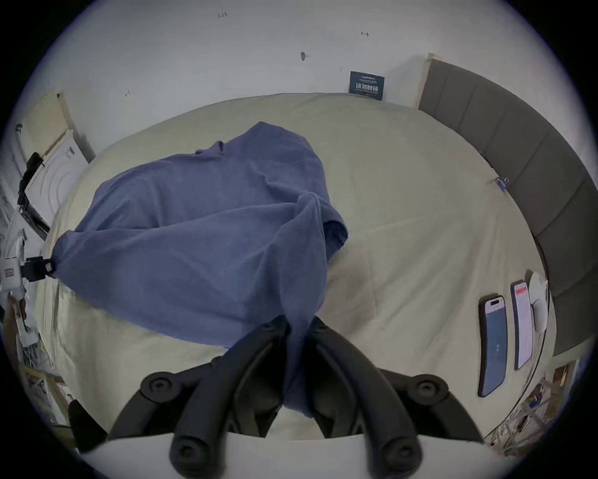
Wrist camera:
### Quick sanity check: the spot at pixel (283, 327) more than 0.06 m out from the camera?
yes

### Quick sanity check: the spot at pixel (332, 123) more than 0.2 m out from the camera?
yes

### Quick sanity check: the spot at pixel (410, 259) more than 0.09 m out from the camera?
yes

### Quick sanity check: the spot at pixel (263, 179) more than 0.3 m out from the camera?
no

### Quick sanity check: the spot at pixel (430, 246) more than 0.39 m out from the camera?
no

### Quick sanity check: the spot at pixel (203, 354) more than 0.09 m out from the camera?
yes

